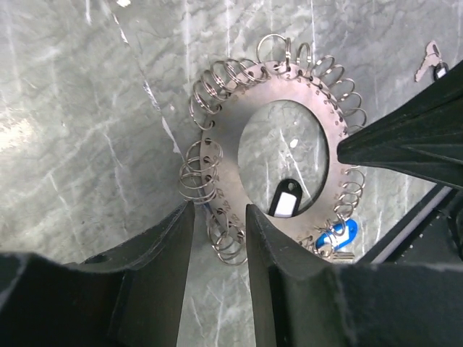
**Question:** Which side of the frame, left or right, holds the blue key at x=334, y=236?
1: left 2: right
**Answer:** 2

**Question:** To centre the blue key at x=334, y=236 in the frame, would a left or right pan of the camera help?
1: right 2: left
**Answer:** 1

